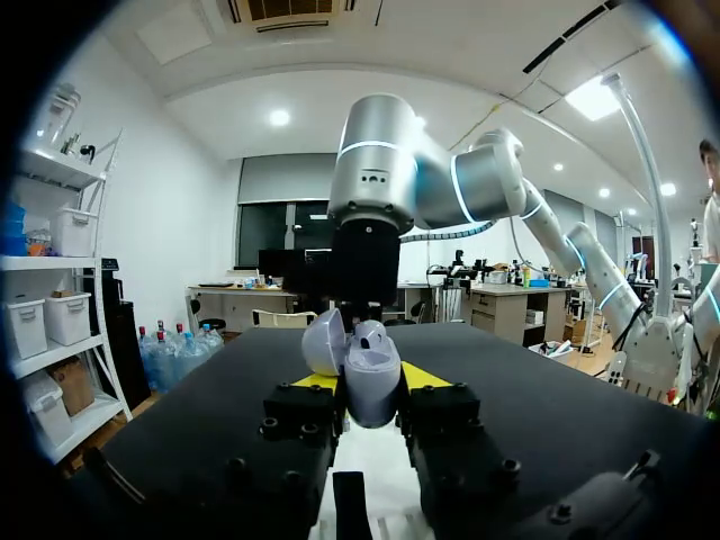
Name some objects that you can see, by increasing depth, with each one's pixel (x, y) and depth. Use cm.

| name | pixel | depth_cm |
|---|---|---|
| clear plastic water bottle | [192, 353] | 118.3 |
| beige chair | [261, 318] | 137.3 |
| clear plastic water bottle | [212, 339] | 142.8 |
| wooden desk | [500, 309] | 168.1 |
| wooden desk | [233, 290] | 200.3 |
| black computer monitor | [271, 262] | 256.3 |

